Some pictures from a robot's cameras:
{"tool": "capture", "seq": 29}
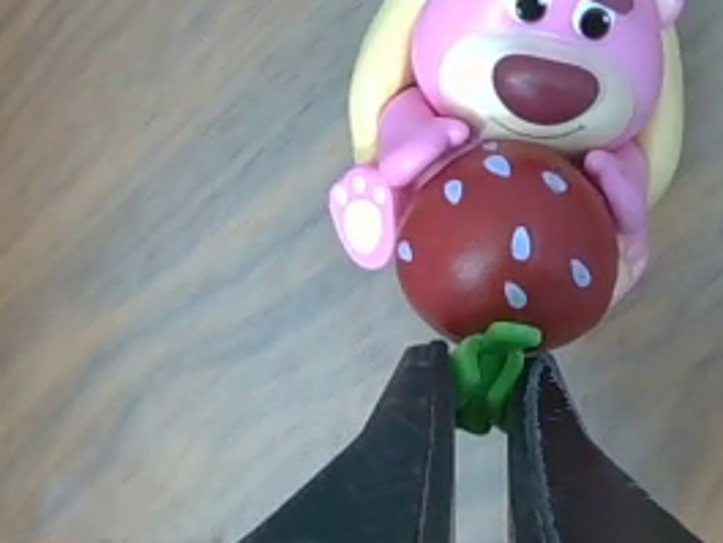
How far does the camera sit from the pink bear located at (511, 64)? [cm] 14.3 cm
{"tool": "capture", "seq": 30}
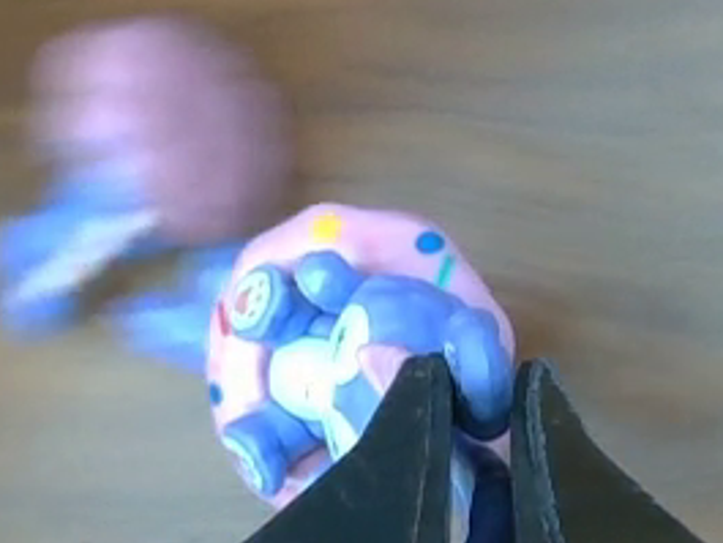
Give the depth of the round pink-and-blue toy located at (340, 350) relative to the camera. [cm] 17.3 cm
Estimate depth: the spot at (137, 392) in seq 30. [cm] 32.2 cm
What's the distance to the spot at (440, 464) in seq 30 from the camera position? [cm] 10.3 cm
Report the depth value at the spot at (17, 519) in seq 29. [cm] 25.7 cm
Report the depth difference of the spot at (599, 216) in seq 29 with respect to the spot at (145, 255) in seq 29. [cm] -8.8 cm
